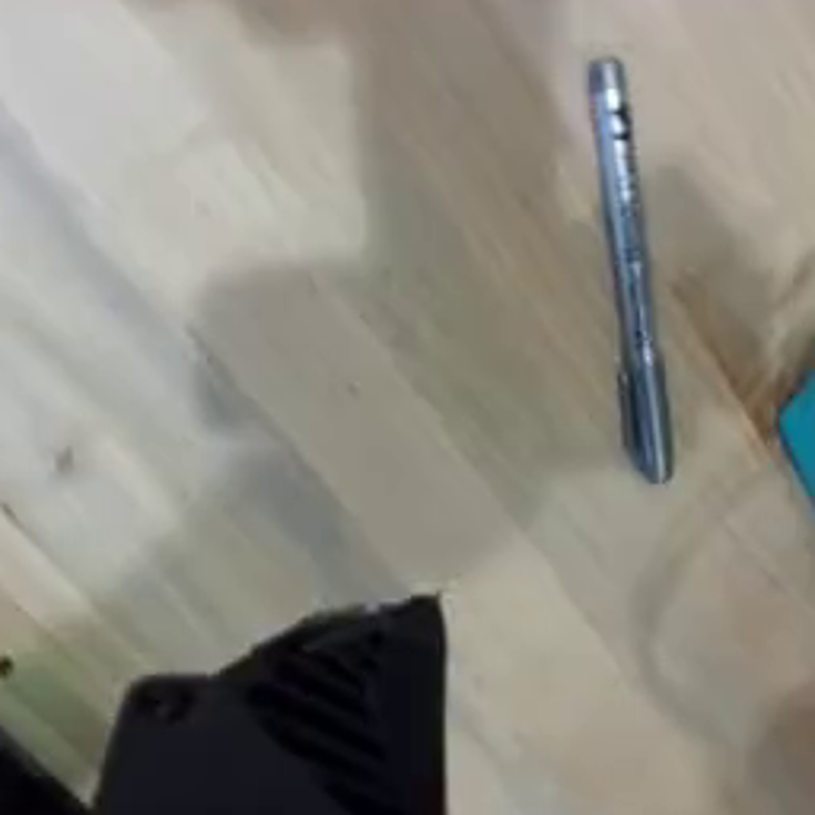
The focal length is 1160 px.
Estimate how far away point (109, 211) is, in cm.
36.2
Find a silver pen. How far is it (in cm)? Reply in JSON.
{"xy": [641, 364], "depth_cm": 40.1}
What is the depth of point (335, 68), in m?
0.355
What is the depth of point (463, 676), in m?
0.446
